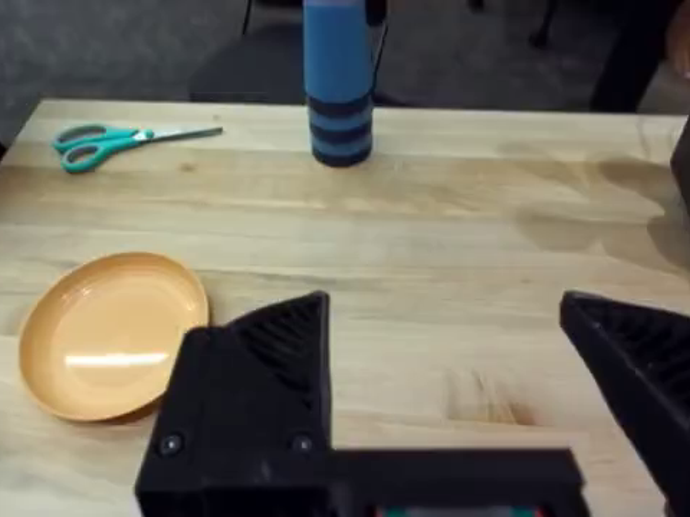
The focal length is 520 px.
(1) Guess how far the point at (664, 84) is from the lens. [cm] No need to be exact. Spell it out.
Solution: one hundred ninety-five centimetres
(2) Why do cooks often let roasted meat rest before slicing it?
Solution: Resting helps the meat keep more of its juices when it is cut.
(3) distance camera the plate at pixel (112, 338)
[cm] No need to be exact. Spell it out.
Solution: fifty-one centimetres
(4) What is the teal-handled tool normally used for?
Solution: Cutting things like paper
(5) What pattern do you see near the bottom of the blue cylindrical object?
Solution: Stripes
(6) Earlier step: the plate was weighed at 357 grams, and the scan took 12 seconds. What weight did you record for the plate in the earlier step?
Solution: 357 grams
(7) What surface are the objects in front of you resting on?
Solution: They are resting on a light wooden tabletop.
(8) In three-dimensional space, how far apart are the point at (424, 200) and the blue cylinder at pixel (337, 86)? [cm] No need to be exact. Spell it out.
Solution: sixteen centimetres
